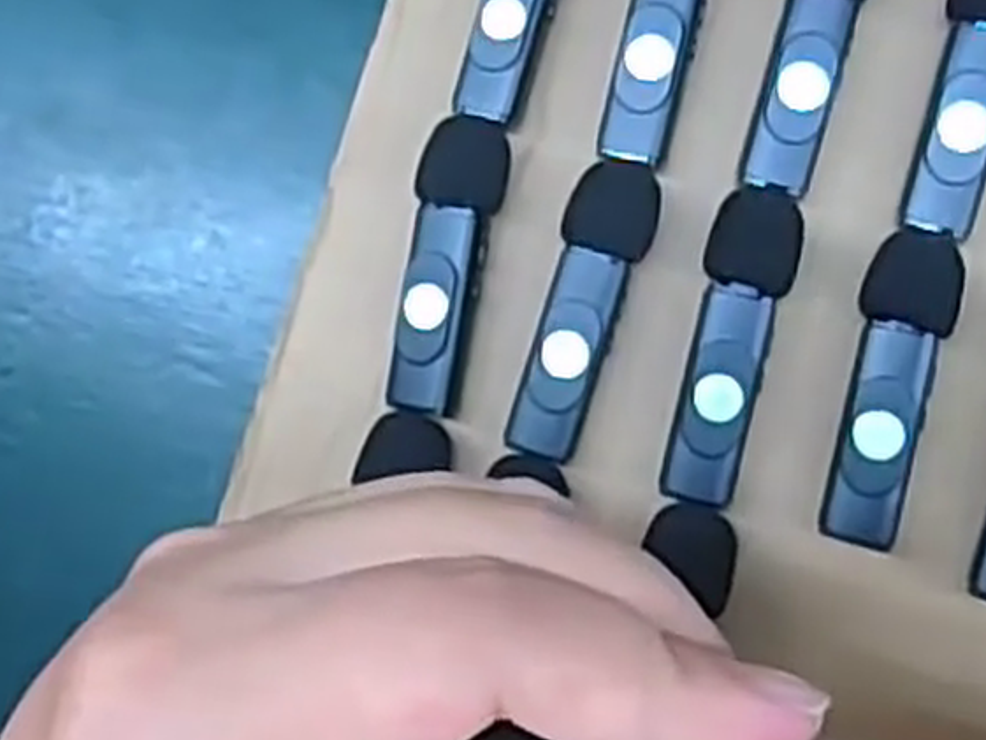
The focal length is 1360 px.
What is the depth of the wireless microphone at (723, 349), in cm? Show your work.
Edges: (765, 188), (700, 506)
Actual span parallel to the image plane ≈ 6.9 cm
Apparent span = sqrt((765 - 700)^2 + (506 - 188)^2) = 325 px
Distance = focal length * actual span / apparent span = 1360 * 6.9 / 325 = 28.9 cm
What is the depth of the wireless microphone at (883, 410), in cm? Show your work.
Edges: (928, 233), (845, 543)
Actual span parallel to the image plane ≈ 6.7 cm
Apparent span = sqrt((928 - 845)^2 + (543 - 233)^2) = 321 px
Distance = focal length * actual span / apparent span = 1360 * 6.7 / 321 = 28.4 cm
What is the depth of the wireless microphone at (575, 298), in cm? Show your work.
Edges: (628, 162), (529, 458)
Actual span parallel to the image plane ≈ 6.8 cm
Apparent span = sqrt((628 - 529)^2 + (458 - 162)^2) = 312 px
Distance = focal length * actual span / apparent span = 1360 * 6.8 / 312 = 29.6 cm
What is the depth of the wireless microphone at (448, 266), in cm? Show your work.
Edges: (477, 115), (406, 411)
Actual span parallel to the image plane ≈ 6.7 cm
Apparent span = sqrt((477 - 406)^2 + (411 - 115)^2) = 304 px
Distance = focal length * actual span / apparent span = 1360 * 6.7 / 304 = 30.0 cm
